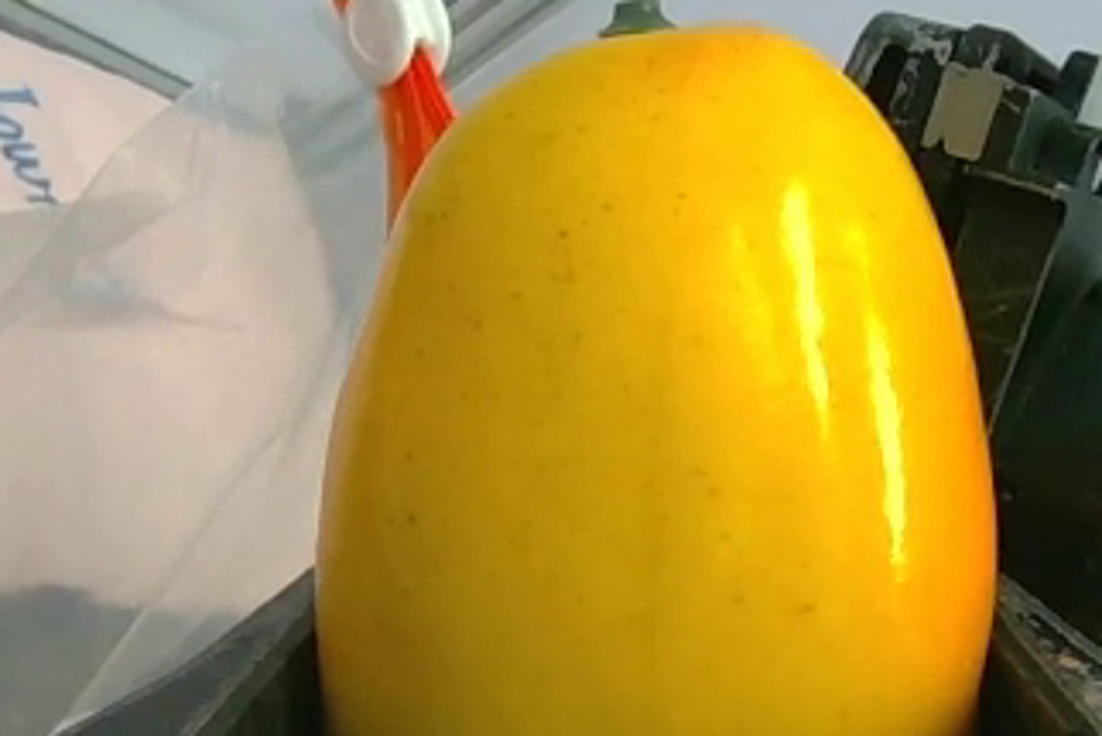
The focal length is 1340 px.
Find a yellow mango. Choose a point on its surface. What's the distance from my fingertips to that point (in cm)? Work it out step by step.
Where the fingertips would meet: at (649, 588), depth ≈ 14.9 cm
Yellow mango: at (655, 546), depth ≈ 9.1 cm
Forward = object depth − fingertip depth = 9.1 − 14.9 = -5.8 cm
Right of the fingertips ≈ 0.1 cm
Down from the fingertips ≈ -1.0 cm
Distance = √(forward² + right² + down²) = √((-5.8)² + 0.1² + (-1.0)²) = 5.9 cm
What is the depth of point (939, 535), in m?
0.10
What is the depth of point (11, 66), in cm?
56.1
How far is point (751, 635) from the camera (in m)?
0.09
